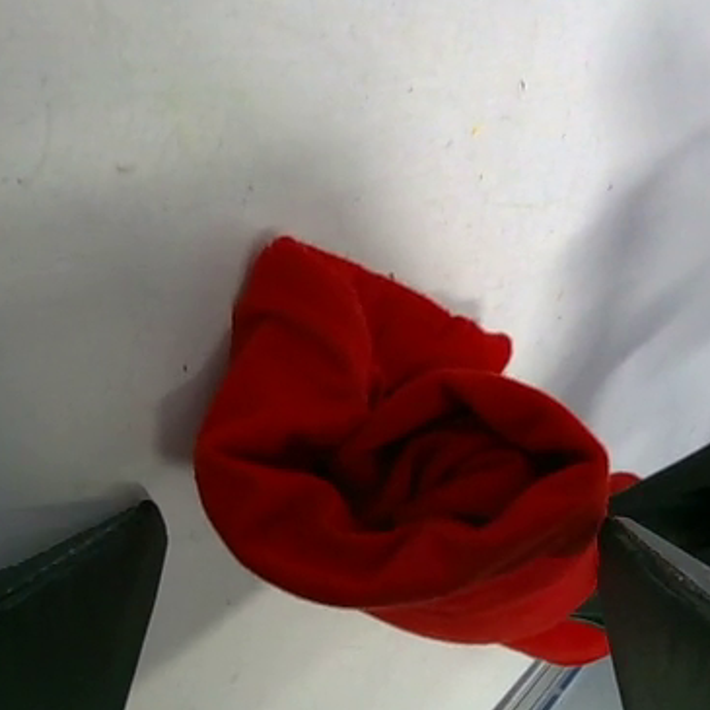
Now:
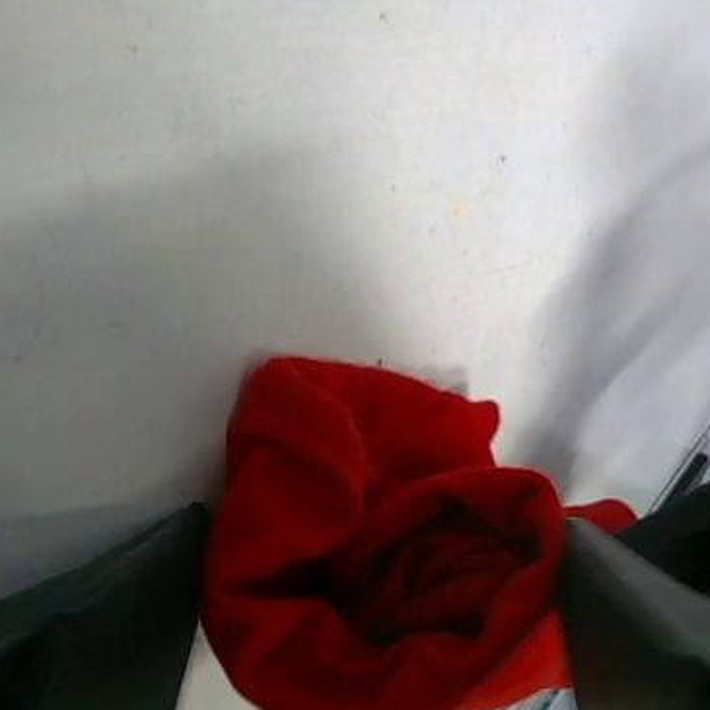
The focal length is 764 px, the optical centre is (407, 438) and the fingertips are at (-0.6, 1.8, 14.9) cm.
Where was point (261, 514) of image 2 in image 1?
[261, 389]
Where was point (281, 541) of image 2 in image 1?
[282, 415]
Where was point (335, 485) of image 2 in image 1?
[341, 366]
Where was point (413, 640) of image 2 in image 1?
[419, 524]
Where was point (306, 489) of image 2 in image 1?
[308, 370]
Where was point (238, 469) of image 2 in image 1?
[243, 346]
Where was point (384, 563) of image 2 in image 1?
[384, 457]
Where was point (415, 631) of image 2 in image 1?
[421, 518]
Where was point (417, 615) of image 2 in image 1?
[422, 510]
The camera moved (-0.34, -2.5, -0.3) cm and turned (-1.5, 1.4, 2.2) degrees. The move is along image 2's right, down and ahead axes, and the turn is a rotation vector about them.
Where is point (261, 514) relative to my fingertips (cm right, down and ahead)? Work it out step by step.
In image 1: (261, 389)
Lens distortion: small
With the camera's turn undone = (261, 389) rotated by (1.5, -1.4, -2.2) degrees = (239, 375)
Shift in y = 375 − 514 = -139 px
Pixels from centre = 375 − 438 = -63 px
Depth = (focal length × move down − pixels from centre × move ahead) ÷ shift = (764 × (-2.5) − (-63) × (-0.3)) ÷ (-139) = (-1910 − 18.9) ÷ (-139) = -1928.9 ÷ (-139) = 13.9 cm
Right of the camera = (x − centre x) × depth ÷ focal length = (261 − 407) × 13.9 ÷ 764 = -2.7 cm
Down from the camera = (y − centre y) × depth ÷ focal length = (514 − 438) × 13.9 ÷ 764 = 1.4 cm
From the fingertips = (right, down, depth) − fingertips = (-2.7, 1.4, 13.9) − (-0.6, 1.8, 14.9) = (-2.1, -0.4, -1.0) cm
Between the fingers? maybe
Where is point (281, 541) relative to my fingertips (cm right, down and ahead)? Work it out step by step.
In image 1: (282, 415)
Lens distortion: small
With the camera's turn undone = (282, 415) rotated by (1.5, -1.4, -2.2) degrees = (261, 400)
Shift in y = 400 − 541 = -141 px
Pixels from centre = 400 − 438 = -38 px
Depth = (focal length × move down − pixels from centre × move ahead) ÷ shift = (764 × (-2.5) − (-38) × (-0.3)) ÷ (-141) = (-1910 − 11.4) ÷ (-141) = -1921.4 ÷ (-141) = 13.6 cm
Right of the camera = (x − centre x) × depth ÷ focal length = (281 − 407) × 13.6 ÷ 764 = -2.2 cm
Down from the camera = (y − centre y) × depth ÷ focal length = (541 − 438) × 13.6 ÷ 764 = 1.8 cm
From the fingertips = (right, down, depth) − fingertips = (-2.2, 1.8, 13.6) − (-0.6, 1.8, 14.9) = (-1.6, 0.0, -1.3) cm
Between the fingers? yes
